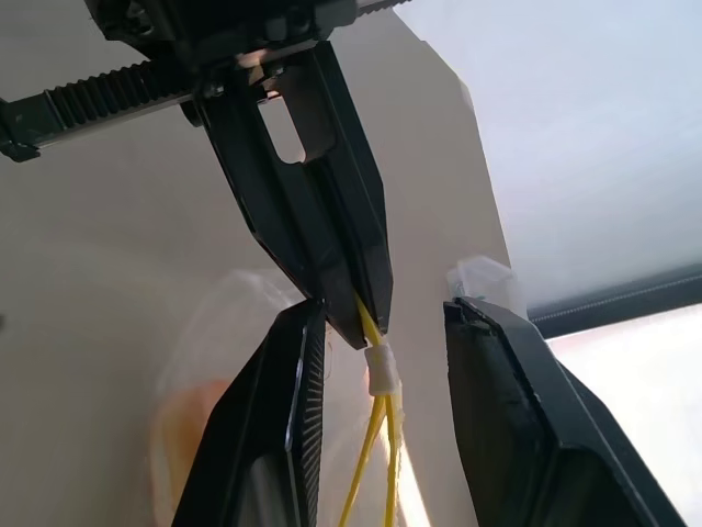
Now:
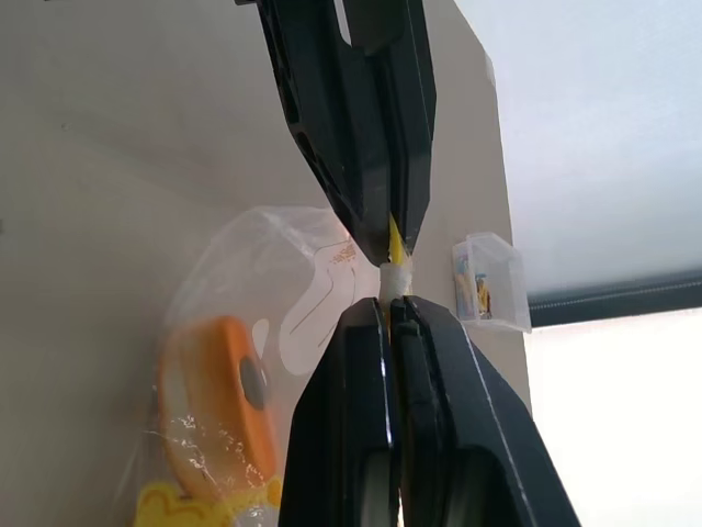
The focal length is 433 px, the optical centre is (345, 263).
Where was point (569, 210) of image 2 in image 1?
[562, 219]
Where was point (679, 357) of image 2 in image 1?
[691, 356]
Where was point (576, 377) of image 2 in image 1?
[590, 386]
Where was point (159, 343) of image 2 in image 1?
[153, 413]
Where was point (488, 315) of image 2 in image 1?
hidden
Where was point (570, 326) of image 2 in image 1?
[578, 335]
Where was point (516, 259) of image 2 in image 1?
[509, 278]
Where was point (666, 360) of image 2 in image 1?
[678, 361]
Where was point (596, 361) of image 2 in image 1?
[607, 368]
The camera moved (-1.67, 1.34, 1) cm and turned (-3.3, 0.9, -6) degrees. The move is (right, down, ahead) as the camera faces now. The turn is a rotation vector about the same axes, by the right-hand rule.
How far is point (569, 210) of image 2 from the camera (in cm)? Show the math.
Match in image 1: (562, 219)
Lens distortion: small
Without the rotation = (562, 219) rotated by (3.3, -0.9, 6) degrees = (560, 217)
Shift in x = 560 - 569 = -9 px, too small to triangulate
Depth by eye ≈ 86.8 cm
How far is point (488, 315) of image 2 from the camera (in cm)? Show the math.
Match in image 1: hidden, so can't triangulate
Depth by eye ≈ 51.1 cm
